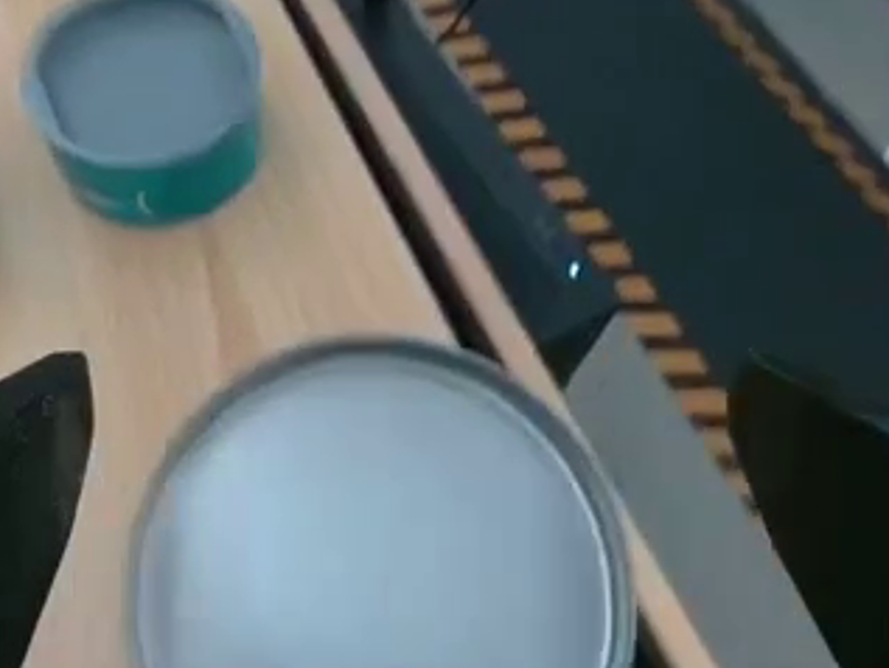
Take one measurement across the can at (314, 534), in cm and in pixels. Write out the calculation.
Physical size ≈ 6.9 cm
Opposite edges: (136, 534), (621, 534)
Size in pixels = 621 - 136 = 485 px
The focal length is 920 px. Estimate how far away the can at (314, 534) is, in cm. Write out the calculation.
Distance = focal length * physical size / size in pixels = 920 * 6.9 / 485 = 13.1 cm
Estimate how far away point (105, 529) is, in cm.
21.7
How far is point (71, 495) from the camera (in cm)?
9.8
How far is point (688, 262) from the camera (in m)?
1.36
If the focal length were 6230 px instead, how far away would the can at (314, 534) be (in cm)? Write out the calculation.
Distance = focal length * physical size / size in pixels = 6230 * 6.9 / 485 = 88.6 cm
